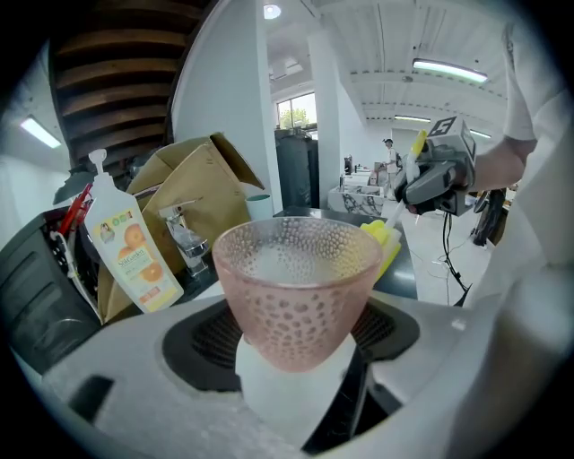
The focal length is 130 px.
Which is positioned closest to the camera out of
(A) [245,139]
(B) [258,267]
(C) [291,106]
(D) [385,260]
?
(B) [258,267]

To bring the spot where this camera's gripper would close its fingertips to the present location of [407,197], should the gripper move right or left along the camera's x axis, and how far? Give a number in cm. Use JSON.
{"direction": "right", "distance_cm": 15.0}

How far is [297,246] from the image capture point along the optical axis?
0.10 m

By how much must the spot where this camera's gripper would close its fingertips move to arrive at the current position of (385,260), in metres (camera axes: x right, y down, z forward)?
(0.108, -0.013, 0.033)

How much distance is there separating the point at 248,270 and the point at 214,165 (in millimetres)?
327

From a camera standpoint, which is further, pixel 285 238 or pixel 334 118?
pixel 334 118

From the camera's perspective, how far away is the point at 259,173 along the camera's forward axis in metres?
0.85

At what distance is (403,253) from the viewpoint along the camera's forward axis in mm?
290

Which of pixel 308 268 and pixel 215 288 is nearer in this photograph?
pixel 308 268

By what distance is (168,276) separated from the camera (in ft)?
0.66

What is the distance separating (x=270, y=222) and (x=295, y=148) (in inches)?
47.88

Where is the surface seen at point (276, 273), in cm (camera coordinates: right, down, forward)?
(-1.0, 3.6, 10.1)

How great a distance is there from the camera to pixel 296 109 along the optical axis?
11.593 feet

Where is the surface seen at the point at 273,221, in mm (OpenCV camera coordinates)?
(-11, -4, 96)

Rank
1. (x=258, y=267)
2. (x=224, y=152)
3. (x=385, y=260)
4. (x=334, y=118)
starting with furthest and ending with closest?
(x=334, y=118)
(x=224, y=152)
(x=385, y=260)
(x=258, y=267)

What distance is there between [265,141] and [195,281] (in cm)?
79.7

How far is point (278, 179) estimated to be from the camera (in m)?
0.91

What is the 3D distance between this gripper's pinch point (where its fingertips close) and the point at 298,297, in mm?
78

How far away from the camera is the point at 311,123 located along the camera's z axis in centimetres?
353.9

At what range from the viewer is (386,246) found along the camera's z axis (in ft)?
0.47

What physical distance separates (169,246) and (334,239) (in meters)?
0.37

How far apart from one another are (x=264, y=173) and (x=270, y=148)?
0.17 m

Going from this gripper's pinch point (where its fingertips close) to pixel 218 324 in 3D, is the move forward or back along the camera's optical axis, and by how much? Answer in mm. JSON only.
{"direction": "back", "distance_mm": 57}

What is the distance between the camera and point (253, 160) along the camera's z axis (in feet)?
2.73

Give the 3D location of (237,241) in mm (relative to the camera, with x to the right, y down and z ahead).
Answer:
(-32, 9, 79)

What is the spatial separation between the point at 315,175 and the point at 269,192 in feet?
3.05

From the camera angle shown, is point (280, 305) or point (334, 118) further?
point (334, 118)
